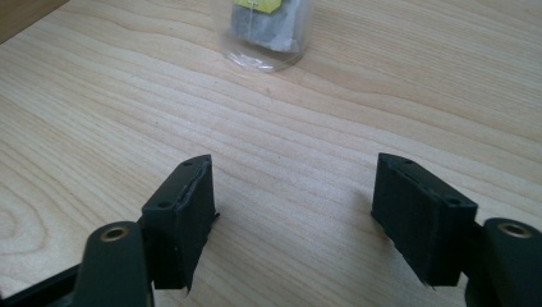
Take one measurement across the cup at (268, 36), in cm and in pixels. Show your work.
True span ≈ 4.7 cm
Edge pixels: (220, 36), (307, 36)
Span in the image = 307 - 220 = 87 px
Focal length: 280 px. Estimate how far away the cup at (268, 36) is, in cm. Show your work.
Depth = focal length * true span / span in the image = 280 * 4.7 / 87 = 15.1 cm
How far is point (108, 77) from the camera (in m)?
0.14
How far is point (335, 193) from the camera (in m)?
0.11
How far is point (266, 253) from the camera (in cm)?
9.8
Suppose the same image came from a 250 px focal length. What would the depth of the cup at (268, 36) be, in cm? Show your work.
Depth = focal length * true span / span in the image = 250 * 4.7 / 87 = 13.5 cm
